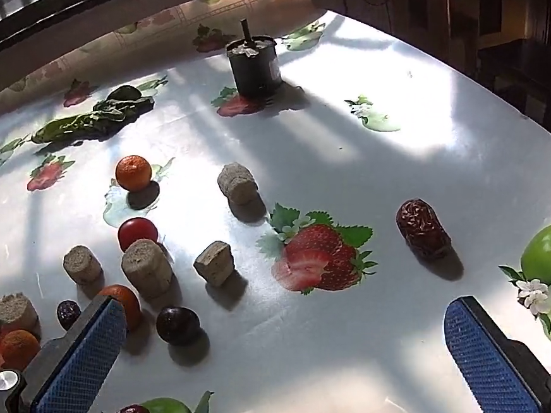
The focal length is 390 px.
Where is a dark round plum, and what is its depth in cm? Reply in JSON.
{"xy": [179, 326], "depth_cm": 21.3}
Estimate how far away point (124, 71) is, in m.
0.64
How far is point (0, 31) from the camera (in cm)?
109.9
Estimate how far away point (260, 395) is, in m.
0.19
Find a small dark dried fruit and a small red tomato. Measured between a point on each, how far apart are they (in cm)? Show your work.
Small dark dried fruit: pixel (421, 229), depth: about 22.6 cm
Small red tomato: pixel (133, 229), depth: about 27.5 cm
Offset across the image: about 19.7 cm
Depth offset = 27.5 - 22.6 = 4.9 cm
Distance = sqrt(offset across the image^2 + depth offset^2) = sqrt(19.7^2 + 4.9^2) = 20.3 cm
